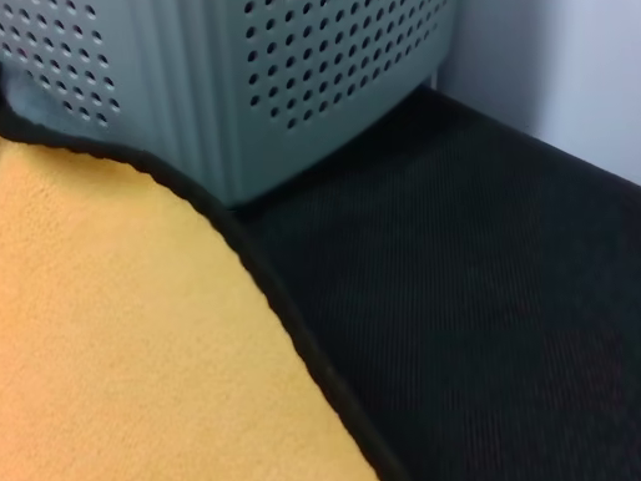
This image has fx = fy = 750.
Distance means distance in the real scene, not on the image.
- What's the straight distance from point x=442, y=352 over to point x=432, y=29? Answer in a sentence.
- A straight line from point x=442, y=352 to point x=432, y=29 would be 19.5 cm long.
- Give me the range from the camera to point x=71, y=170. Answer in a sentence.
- The z-distance from the camera to point x=71, y=170 is 31.2 cm.
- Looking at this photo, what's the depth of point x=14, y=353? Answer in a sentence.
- The depth of point x=14, y=353 is 26.2 cm.
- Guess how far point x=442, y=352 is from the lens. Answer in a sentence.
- Relative to the camera, point x=442, y=352 sits at a depth of 26.9 cm.
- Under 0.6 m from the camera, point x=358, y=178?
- yep
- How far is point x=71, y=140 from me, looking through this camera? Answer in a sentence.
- Along the camera's viewing axis, point x=71, y=140 is 31.9 cm out.
